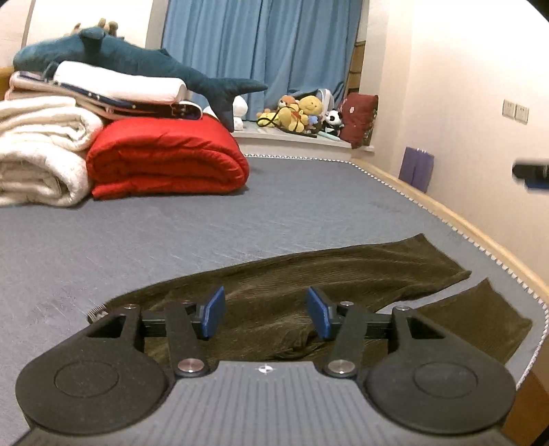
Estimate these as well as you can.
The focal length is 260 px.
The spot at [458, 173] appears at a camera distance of 113 centimeters.
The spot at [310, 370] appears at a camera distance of 6 centimeters.
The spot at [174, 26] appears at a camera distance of 120 centimeters.
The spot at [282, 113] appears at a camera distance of 144 centimeters.
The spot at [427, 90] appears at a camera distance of 118 centimeters.
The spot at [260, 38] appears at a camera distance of 143 centimeters.
